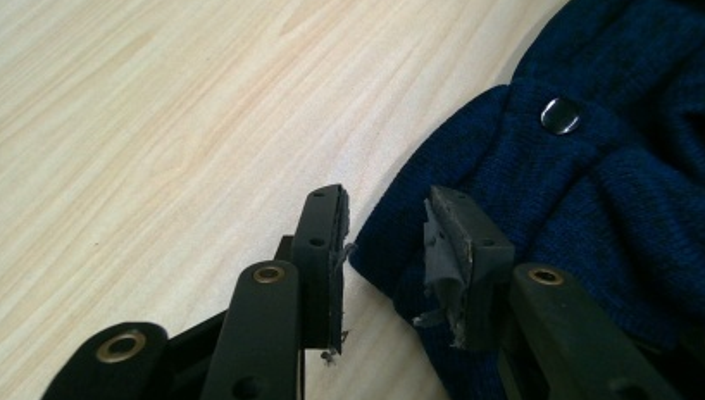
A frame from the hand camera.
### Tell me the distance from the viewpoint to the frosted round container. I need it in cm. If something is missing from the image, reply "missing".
missing

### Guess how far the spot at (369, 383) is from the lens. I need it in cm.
The camera sees the spot at (369, 383) at a depth of 12.5 centimetres.

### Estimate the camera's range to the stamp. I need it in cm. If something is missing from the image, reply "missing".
missing

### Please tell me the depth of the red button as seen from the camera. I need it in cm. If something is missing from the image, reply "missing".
missing

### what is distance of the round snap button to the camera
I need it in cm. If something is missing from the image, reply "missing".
The z-distance from the camera to the round snap button is 13.5 centimetres.

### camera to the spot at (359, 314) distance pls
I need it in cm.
In this image, the depth of the spot at (359, 314) is roughly 13.3 centimetres.

